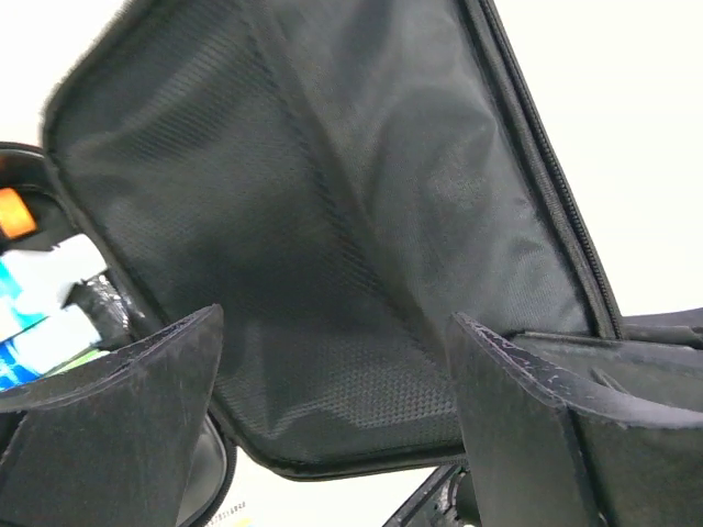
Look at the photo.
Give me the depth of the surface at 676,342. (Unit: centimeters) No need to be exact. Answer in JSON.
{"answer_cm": 17}
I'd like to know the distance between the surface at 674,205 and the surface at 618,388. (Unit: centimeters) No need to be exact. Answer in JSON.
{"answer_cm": 44}
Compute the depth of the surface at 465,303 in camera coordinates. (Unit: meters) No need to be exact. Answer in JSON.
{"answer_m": 0.17}
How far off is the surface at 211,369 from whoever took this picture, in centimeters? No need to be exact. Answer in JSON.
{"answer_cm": 14}
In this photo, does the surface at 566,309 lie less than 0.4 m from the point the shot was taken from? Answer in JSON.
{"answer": true}
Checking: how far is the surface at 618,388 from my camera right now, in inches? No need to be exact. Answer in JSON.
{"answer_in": 6}
